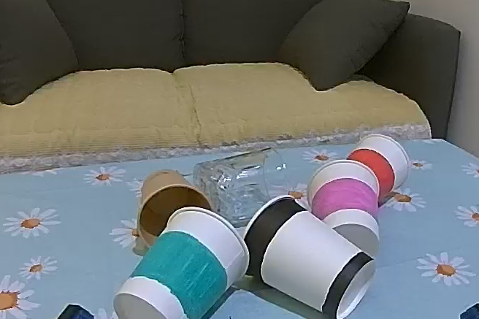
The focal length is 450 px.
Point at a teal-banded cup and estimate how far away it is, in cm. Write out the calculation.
Location: (198, 257)
Opposite edges: (146, 254), (216, 302)
Apparent size = √((216 − 146)² + (302 − 254)²) = 85 px
Physical size ≈ 6.0 cm
Depth = focal length × physical size ÷ apparent size = 450 × 6.0 ÷ 85 = 31.8 cm
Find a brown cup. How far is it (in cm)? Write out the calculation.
Location: (166, 191)
Opposite edges: (137, 218), (192, 184)
Apparent size = √((192 − 137)² + (218 − 184)²) = 65 px
Physical size ≈ 5.8 cm
Depth = focal length × physical size ÷ apparent size = 450 × 5.8 ÷ 65 = 40.2 cm
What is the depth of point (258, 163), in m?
0.455
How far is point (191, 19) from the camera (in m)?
1.331
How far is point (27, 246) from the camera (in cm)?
39.7
